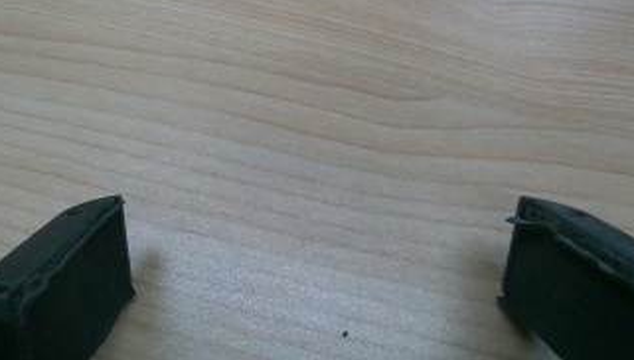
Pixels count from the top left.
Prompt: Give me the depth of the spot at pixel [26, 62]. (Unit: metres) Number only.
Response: 0.124

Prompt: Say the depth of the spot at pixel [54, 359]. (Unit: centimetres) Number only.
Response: 6.0

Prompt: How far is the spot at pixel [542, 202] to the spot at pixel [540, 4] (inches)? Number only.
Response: 3.9

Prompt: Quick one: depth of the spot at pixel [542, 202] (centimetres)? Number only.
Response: 8.3

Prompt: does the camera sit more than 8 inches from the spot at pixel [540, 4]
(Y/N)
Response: N

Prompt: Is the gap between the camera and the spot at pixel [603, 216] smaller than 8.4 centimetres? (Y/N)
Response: N

